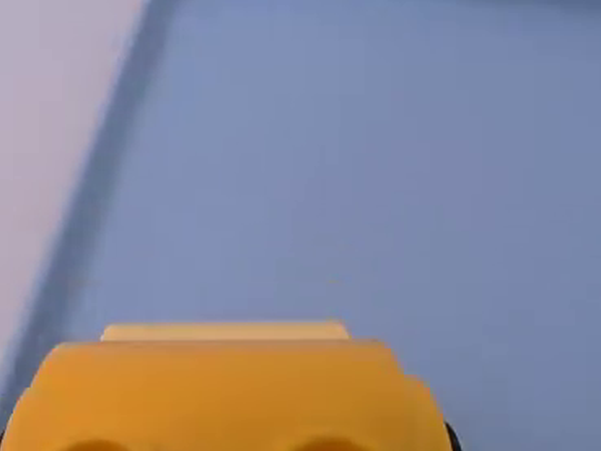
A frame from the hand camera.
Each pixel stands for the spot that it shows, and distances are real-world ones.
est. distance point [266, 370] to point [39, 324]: 102 mm
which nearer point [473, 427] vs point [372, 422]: Point [372, 422]
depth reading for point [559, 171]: 204 mm
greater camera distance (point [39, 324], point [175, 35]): Point [175, 35]
